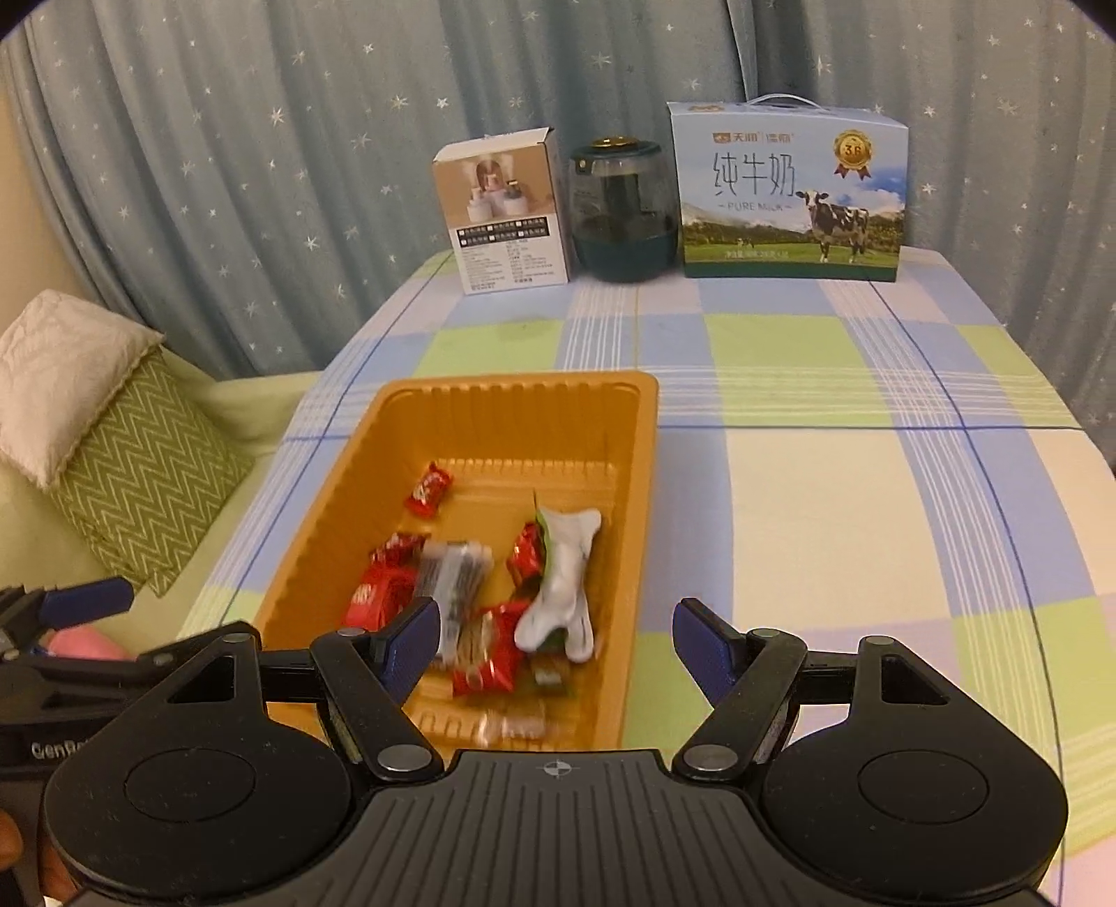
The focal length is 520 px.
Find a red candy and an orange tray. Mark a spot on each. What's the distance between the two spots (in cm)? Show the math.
Red candy: at (424, 501), depth ~ 37.5 cm
Orange tray: at (571, 439), depth ~ 38.4 cm
Difference in the image plane ~ 11.7 cm
Depth difference = 38.4 - 37.5 = 0.9 cm
Distance = sqrt(difference in the image plane**2 + depth difference**2) = sqrt(11.7**2 + 0.9**2) = 11.7 cm
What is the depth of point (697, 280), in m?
0.562
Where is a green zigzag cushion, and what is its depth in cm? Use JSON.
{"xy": [153, 474], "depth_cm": 81.3}
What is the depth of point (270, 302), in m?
0.978
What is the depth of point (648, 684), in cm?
27.1
